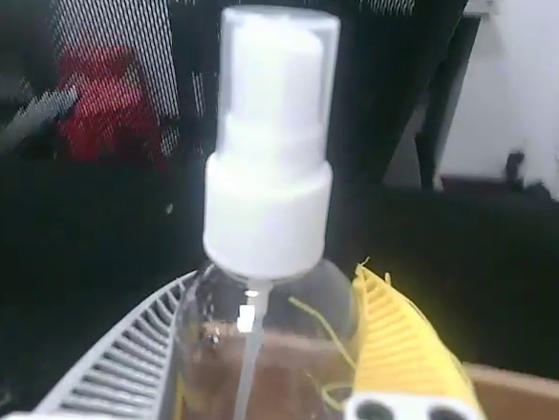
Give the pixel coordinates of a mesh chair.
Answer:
[130, 19]

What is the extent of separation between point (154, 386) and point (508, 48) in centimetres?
147.7

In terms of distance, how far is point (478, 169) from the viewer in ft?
4.818

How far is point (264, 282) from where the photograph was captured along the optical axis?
0.305 feet

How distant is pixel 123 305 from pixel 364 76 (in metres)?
0.220

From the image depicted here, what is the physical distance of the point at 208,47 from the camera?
11.94 inches

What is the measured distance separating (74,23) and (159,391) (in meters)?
0.292

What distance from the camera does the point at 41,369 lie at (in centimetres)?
22.3

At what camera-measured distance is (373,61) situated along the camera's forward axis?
29.6cm

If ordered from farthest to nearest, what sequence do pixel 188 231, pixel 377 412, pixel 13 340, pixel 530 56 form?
1. pixel 530 56
2. pixel 188 231
3. pixel 13 340
4. pixel 377 412

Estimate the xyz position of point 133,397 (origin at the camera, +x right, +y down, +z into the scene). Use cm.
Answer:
(-2.7, 3.5, 8.1)

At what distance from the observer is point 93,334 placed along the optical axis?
0.807ft

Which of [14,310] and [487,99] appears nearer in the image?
[14,310]

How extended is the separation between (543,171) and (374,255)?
131.5 centimetres

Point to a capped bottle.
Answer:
[266, 232]

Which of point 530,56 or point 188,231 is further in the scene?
point 530,56

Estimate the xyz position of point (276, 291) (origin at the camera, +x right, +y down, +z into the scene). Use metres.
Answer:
(-0.001, 0.017, 0.093)

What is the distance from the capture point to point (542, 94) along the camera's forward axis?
129.5 centimetres

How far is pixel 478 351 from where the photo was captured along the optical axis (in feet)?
0.815
